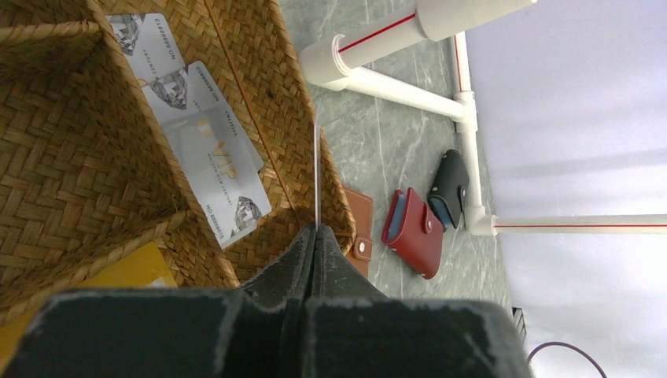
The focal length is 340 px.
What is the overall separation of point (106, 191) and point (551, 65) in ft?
2.385

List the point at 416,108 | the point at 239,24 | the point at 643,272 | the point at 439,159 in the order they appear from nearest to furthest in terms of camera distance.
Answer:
the point at 239,24, the point at 416,108, the point at 439,159, the point at 643,272

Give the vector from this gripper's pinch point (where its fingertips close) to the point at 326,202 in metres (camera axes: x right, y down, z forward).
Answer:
(0.002, -0.009, 0.109)

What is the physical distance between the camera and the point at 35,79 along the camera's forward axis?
0.540 feet

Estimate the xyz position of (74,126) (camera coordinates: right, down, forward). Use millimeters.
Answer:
(-134, -34, 174)

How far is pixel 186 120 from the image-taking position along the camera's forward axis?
0.711 feet

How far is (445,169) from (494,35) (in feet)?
1.170

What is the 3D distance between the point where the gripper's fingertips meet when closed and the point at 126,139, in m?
0.114

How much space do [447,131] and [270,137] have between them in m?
0.376

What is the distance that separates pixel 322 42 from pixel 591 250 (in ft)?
2.325

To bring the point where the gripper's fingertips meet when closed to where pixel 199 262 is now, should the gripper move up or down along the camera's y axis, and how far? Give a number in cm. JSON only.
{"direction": "down", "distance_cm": 2.2}

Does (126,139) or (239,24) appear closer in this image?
(126,139)

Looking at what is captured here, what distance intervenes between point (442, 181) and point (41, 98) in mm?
442

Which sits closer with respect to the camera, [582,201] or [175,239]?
[175,239]

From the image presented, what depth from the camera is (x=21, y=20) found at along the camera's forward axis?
163 millimetres

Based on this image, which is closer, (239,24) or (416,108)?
(239,24)

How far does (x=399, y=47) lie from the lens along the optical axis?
24.2cm

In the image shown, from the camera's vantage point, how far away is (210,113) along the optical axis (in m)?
0.230

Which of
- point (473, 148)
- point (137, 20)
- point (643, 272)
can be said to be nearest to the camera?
point (137, 20)

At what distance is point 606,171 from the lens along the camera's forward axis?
62.2 cm

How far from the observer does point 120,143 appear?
18.2cm

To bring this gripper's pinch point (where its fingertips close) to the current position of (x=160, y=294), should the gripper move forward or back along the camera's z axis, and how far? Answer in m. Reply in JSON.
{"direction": "back", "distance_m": 0.115}

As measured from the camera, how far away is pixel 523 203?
73.4 centimetres

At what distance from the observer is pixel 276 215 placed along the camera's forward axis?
27.0 centimetres

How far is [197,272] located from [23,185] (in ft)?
0.300

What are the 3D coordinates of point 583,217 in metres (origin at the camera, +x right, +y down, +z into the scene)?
(0.347, 0.037, 0.465)

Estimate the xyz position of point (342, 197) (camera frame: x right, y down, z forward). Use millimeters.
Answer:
(7, 4, 241)
